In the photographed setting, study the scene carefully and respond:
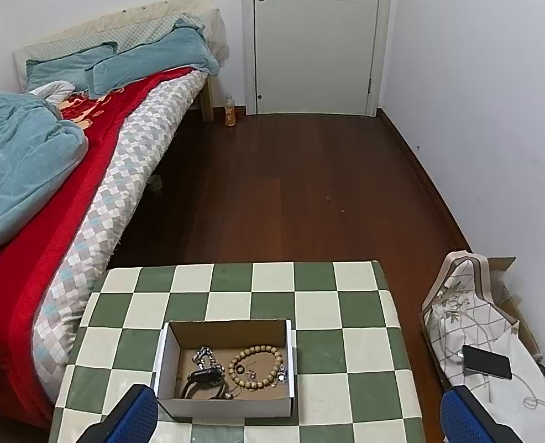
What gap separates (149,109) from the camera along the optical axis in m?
1.286

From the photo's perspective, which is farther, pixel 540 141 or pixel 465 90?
pixel 465 90

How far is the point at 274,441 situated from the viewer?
38.1cm

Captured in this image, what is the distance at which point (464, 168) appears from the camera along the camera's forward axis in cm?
123.4

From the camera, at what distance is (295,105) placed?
2.352 metres

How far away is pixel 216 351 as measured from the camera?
1.612ft

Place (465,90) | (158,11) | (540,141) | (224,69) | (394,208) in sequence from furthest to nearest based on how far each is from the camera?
(224,69) > (158,11) > (394,208) > (465,90) > (540,141)

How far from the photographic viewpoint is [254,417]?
40.8 centimetres

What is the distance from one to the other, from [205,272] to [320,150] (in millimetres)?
1454

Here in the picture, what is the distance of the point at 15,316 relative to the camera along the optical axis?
49.1 centimetres

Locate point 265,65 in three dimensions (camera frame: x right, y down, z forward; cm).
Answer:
(-6.6, -106.8, 215.3)

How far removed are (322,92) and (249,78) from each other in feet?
1.668

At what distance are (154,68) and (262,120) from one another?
854 millimetres

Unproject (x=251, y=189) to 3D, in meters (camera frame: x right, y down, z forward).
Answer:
(-0.101, -0.154, 1.624)

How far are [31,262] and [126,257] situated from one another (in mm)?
697

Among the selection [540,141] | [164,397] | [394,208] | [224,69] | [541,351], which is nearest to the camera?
[164,397]

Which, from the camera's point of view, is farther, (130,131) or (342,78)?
(342,78)

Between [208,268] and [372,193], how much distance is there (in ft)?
3.797

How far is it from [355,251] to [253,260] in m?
0.389

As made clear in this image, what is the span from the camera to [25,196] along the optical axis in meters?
0.706

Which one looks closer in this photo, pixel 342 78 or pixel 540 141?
pixel 540 141

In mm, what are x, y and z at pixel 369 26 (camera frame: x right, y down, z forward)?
(594, -1328, 1944)

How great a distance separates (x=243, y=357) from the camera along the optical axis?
481mm
